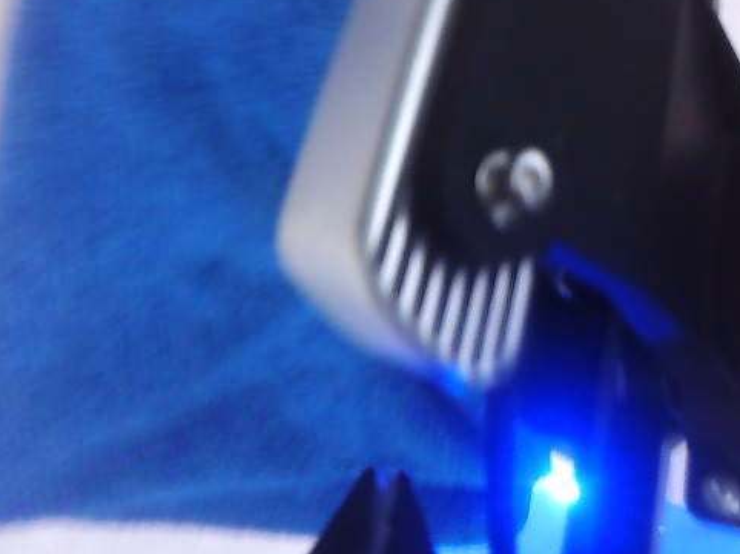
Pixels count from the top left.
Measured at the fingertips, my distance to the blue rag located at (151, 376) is 9.6 cm.
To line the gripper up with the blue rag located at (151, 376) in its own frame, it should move 6.3 cm left and 3.9 cm down.
